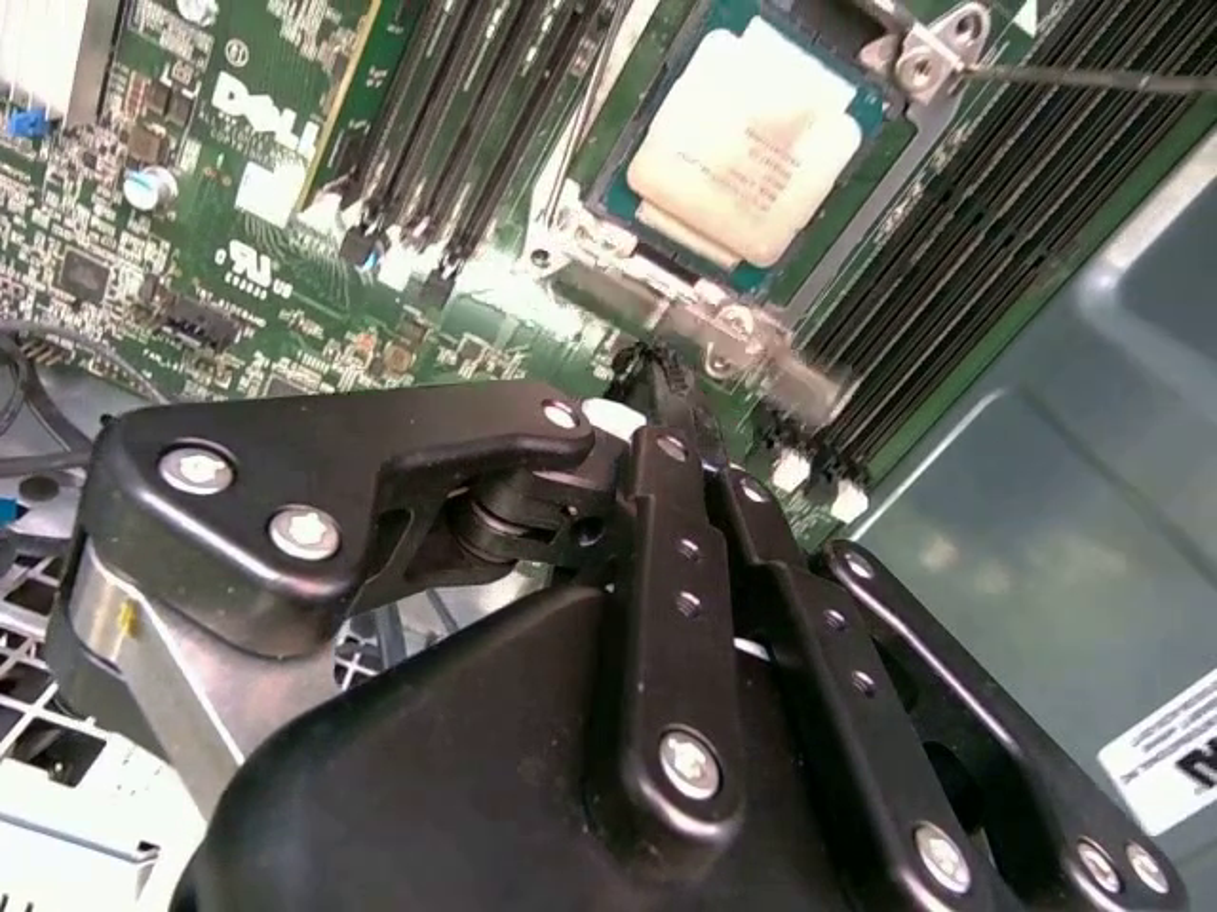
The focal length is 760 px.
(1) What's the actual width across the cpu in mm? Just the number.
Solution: 43
